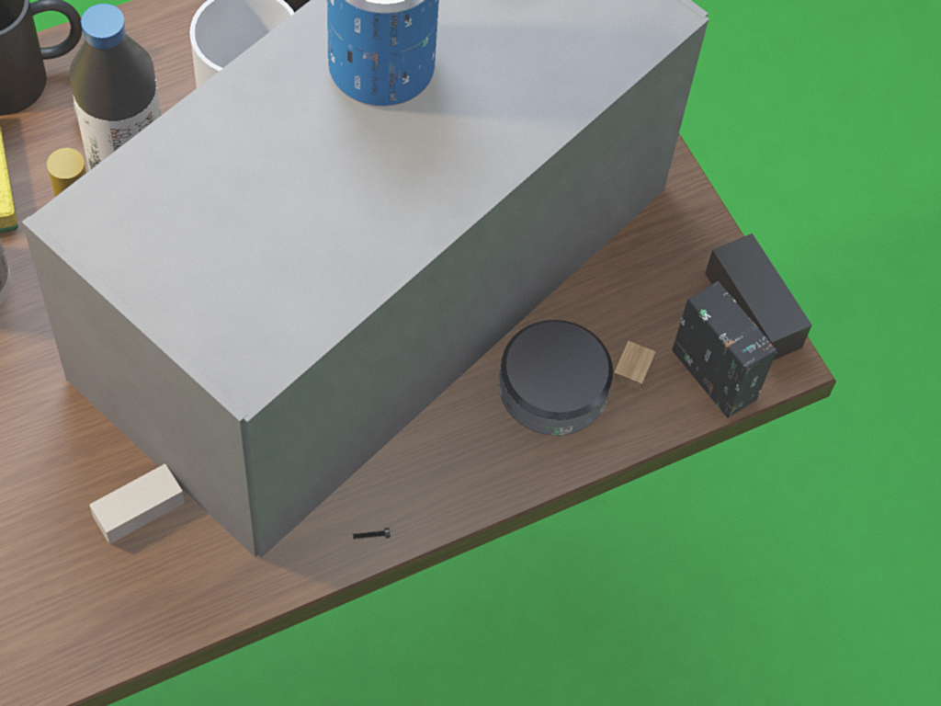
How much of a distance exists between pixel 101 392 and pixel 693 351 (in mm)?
443

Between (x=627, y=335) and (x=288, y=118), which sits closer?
(x=288, y=118)

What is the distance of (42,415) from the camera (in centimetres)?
143.9

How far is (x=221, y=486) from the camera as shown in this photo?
1.334m

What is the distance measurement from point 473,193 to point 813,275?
4.441 feet

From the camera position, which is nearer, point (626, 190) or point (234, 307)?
point (234, 307)

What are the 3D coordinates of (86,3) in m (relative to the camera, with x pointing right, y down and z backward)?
(-0.541, -0.493, -2.713)

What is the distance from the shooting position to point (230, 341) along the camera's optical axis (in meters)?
1.226

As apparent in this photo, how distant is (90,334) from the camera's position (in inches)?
51.92

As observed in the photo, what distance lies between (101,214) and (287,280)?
132mm

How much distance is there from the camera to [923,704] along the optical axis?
90.02 inches

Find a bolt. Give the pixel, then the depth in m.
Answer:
(373,534), 1.402 m

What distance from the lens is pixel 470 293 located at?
136.5 cm

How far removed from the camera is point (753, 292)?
1.481 metres

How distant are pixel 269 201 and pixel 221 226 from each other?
3.7 cm

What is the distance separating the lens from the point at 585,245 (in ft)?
4.925

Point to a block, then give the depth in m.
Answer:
(634, 365), 1.474 m

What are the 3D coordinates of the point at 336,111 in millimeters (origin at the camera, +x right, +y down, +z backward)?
(-91, -165, -1315)

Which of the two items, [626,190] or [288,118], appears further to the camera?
[626,190]
